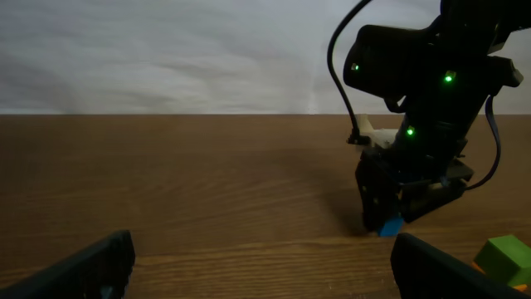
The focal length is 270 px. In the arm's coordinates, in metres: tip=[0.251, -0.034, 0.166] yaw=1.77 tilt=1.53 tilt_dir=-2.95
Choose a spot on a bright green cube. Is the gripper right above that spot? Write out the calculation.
Bright green cube: at (505, 252)
Going straight down, the gripper lands: below the picture
Gap right in the picture ≈ 0.202 m
Gap up in the picture ≈ 0.094 m
Picture right, in the arm's axes = (cos(yaw), sin(yaw)) = (cos(1.77), sin(1.77)) = (-0.198, 0.980)
Picture up, in the arm's axes = (-sin(yaw), cos(yaw)) = (-0.980, -0.198)
Move = gap right × picture right + gap up × picture up = 0.202 × (-0.198, 0.980) + 0.094 × (-0.980, -0.198) = (-0.132, 0.179) m
Goal = tip + move = (0.251, -0.034) + (-0.132, 0.179) = (0.119, 0.145) m
Distance to move = √((-0.132)² + 0.179²) = 0.222 m
Lined up (within 0.02 m)? 0.222 ≥ 0.02, so no
